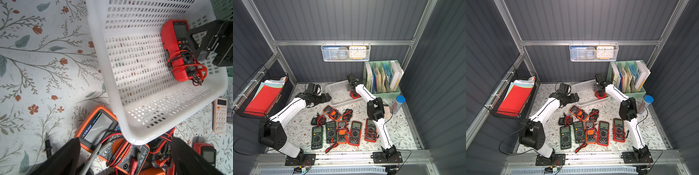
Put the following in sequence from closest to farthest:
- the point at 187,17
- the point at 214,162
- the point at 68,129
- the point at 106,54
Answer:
the point at 106,54 < the point at 68,129 < the point at 187,17 < the point at 214,162

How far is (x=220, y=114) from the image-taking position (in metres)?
0.38

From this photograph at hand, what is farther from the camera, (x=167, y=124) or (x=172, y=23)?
(x=172, y=23)

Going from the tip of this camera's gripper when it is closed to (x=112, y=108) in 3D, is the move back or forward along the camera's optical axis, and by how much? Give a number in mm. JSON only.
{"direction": "forward", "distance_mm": 55}

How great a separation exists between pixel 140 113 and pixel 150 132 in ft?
0.21

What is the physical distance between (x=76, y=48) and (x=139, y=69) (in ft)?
0.55

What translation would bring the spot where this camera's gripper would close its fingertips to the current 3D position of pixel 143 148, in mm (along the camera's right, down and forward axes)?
(57, 84, 134)

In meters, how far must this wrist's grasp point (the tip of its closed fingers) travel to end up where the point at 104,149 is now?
0.12

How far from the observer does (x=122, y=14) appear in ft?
0.71

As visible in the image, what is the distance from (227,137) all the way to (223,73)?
352 millimetres

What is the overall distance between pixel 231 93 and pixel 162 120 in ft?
1.82

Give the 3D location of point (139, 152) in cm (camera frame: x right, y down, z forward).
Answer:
(5.1, 13.4, 21.3)

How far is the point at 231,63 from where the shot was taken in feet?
0.54

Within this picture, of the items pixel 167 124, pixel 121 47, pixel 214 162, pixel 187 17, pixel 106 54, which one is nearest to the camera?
pixel 106 54

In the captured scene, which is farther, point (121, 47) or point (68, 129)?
point (121, 47)

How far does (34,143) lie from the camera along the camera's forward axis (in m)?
0.20

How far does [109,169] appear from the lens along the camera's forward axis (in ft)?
0.79

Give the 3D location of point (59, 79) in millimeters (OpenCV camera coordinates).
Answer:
(-120, -17, 220)

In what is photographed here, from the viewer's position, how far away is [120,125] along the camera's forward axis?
0.487 ft

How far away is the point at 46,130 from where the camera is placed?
207 millimetres

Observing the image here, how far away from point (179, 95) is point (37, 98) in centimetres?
34.4

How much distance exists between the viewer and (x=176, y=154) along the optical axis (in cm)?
8.4

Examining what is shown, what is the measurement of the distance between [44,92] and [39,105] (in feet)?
0.08

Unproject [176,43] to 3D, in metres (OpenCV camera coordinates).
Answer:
(0.171, -0.116, 0.265)

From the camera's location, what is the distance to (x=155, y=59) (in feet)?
0.99

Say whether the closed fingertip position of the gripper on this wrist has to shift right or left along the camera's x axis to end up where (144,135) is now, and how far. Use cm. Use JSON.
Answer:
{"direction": "right", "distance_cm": 3.9}

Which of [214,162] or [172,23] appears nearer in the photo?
[172,23]
